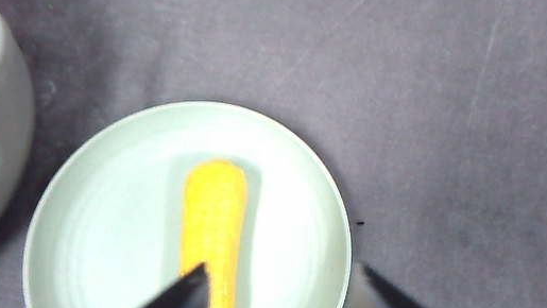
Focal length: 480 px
Question: Measured from the corn at column 216, row 190, is the plate at column 102, row 241 up or down in the camera frame?
Answer: Down.

Question: Relative to the corn at column 216, row 190, is the gripper on the right or the left in this photo?
Answer: Right.

Question: Going by the photo, to move the corn at column 216, row 190 to where the plate at column 102, row 241 is, would you go right or left?
Answer: Left.

Question: Does a 30 centimeters forward stroke of the gripper leave the fingertips short of the corn at column 216, row 190? Answer yes or no.
Answer: No.

